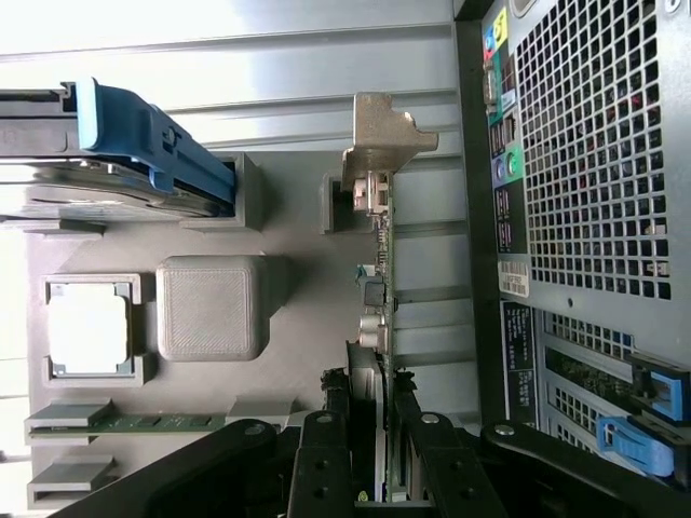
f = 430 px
Input: Give me the range from the camera to pixel (46, 351). Give it in centimeters.
Output: 24.8 centimetres
Input: which one closer to camera, pixel (247, 108) or pixel (153, 144)?
Output: Pixel (153, 144)
Input: Pixel (651, 277) to pixel (153, 144), how far, in centimeters?
Output: 14.8 centimetres
